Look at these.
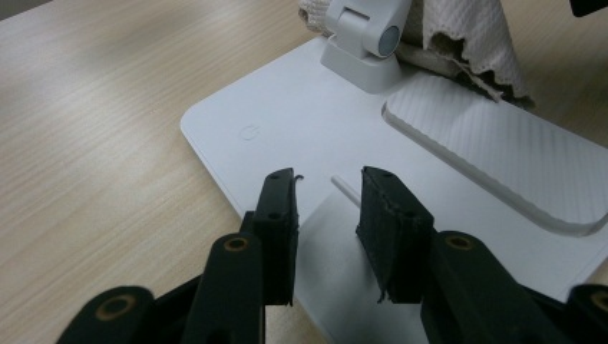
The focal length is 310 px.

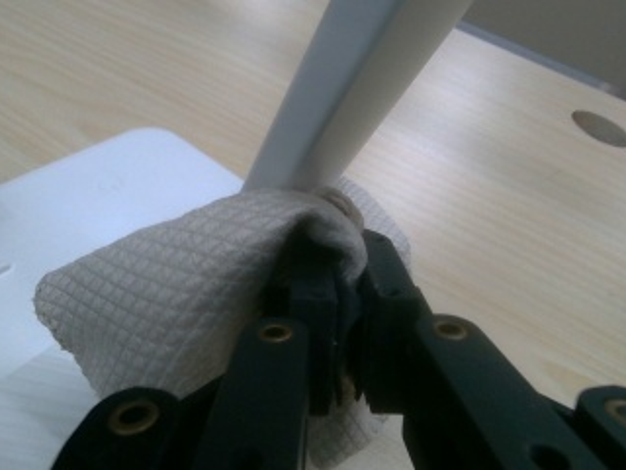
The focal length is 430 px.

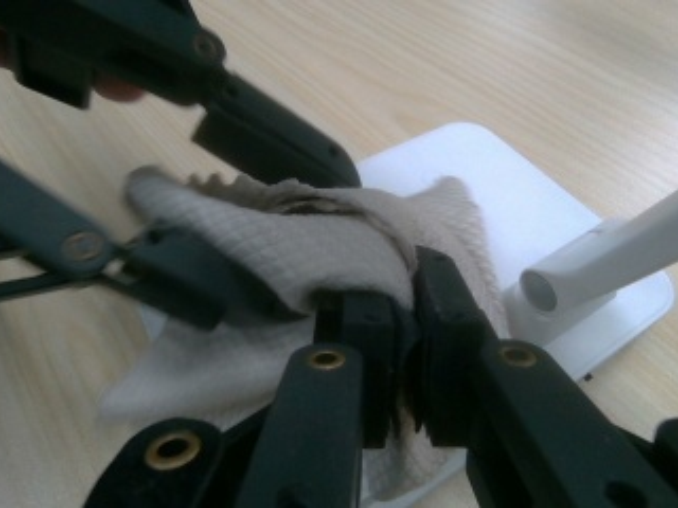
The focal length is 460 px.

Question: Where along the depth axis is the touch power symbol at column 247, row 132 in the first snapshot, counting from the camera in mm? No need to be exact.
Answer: Close to 153 millimeters.

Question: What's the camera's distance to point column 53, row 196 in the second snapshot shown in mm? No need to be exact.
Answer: 162 millimeters.

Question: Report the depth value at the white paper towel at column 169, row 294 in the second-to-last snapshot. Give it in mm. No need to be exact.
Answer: About 82 millimeters from the camera.

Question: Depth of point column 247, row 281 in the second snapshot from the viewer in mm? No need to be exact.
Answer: I'd say 85 millimeters.

